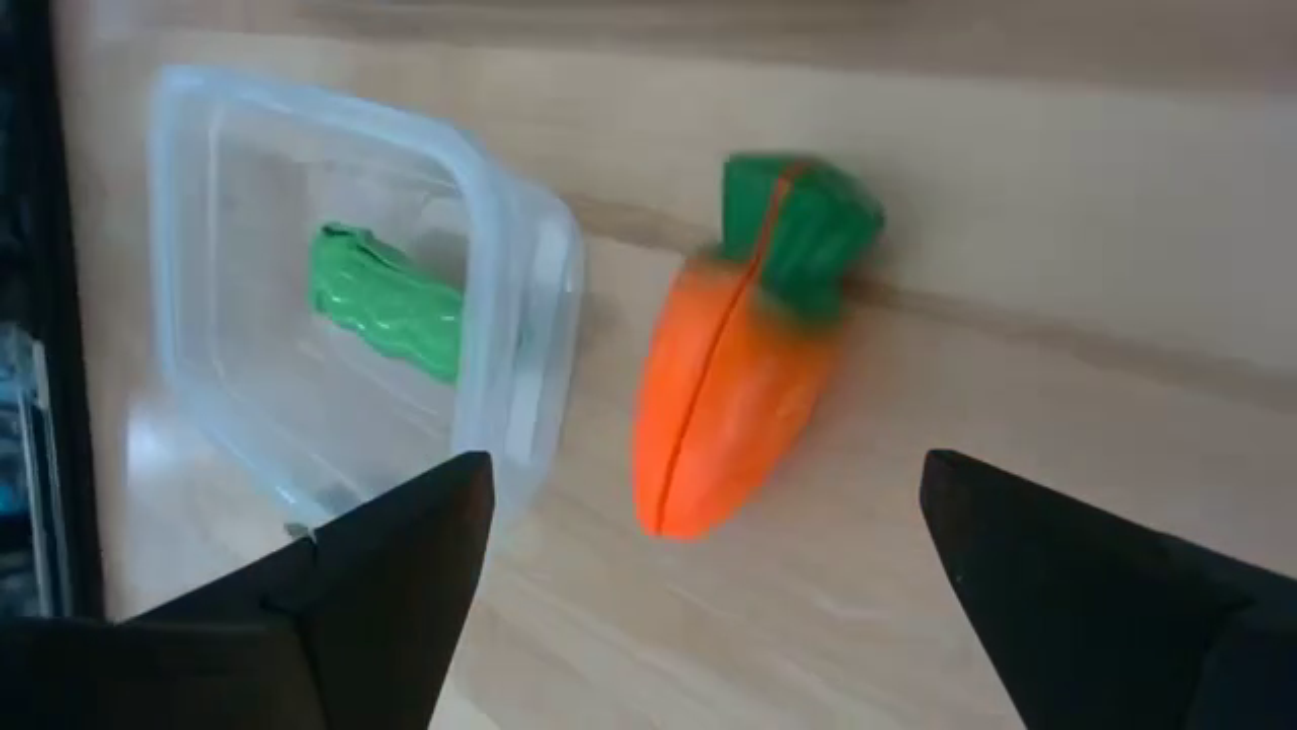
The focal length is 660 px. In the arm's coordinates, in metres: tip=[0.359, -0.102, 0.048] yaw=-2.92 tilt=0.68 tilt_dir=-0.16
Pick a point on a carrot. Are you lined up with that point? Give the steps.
Carrot: pixel (734, 396)
Where the gripper would land if lowered straight down: (789, 453)
Error right in the image ≈ -0.005 m
Error up in the image ≈ 0.012 m
Image right, in the arm's axes = (cos(yaw), sin(yaw)) = (cos(-2.92), sin(-2.92)) = (-0.976, -0.220)
Image up, in the arm's axes = (-sin(yaw), cos(yaw)) = (0.220, -0.976)
Move = error right × image right + error up × image up = -0.005 × (-0.976, -0.220) + 0.012 × (0.220, -0.976) = (0.008, -0.011) m
Goal = tip + move = (0.359, -0.102) + (0.008, -0.011) = (0.367, -0.113) m
Length of the move = √(0.008² + (-0.011)²) = 0.014 m
Lined up (within 0.02 m)? 0.014 < 0.02, so yes
